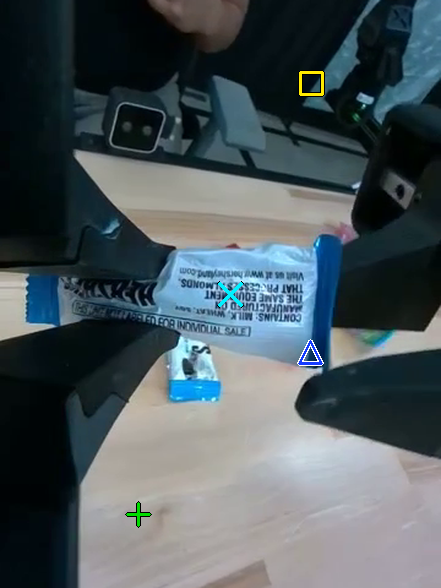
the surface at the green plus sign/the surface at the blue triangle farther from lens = surface at the green plus sign
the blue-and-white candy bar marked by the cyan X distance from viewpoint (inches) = 3.4
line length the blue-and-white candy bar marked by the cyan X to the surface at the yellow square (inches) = 102.9
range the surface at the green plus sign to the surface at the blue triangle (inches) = 6.3
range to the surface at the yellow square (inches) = 90.8
